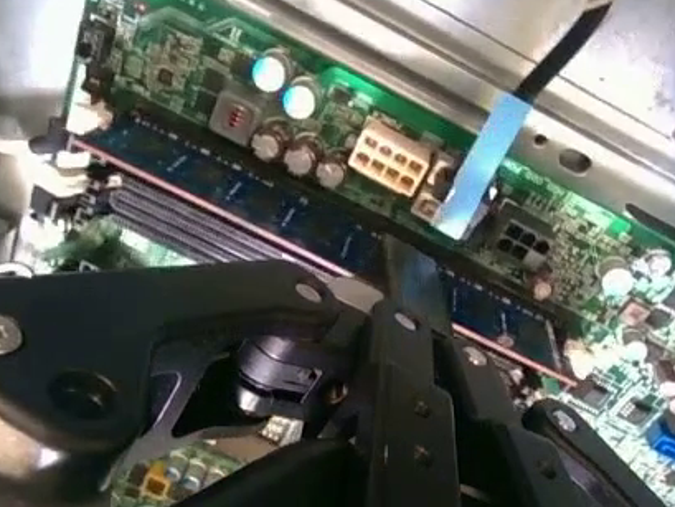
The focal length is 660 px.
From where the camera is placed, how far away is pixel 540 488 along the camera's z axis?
0.083 m

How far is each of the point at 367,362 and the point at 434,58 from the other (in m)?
0.095

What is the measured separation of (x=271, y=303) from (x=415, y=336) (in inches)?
1.11

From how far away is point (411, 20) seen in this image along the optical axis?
6.64 inches

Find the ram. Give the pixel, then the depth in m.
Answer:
[261, 218], 0.157 m

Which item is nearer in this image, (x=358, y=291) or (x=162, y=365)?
(x=162, y=365)

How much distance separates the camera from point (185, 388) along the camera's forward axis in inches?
3.79

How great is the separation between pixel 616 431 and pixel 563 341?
0.154 ft

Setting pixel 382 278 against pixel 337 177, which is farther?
pixel 337 177

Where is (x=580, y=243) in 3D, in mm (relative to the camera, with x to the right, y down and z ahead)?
(65, -3, 173)

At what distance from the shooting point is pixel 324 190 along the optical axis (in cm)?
17.2

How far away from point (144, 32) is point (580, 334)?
0.452 ft

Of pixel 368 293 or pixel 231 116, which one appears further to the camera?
pixel 231 116

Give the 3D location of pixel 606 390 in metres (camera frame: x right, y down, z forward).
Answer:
(0.081, 0.041, 0.190)

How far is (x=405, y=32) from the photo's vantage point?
0.170m

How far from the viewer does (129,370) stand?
7.5cm

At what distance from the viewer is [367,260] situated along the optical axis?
0.157 meters

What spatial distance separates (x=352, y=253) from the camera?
0.162 m
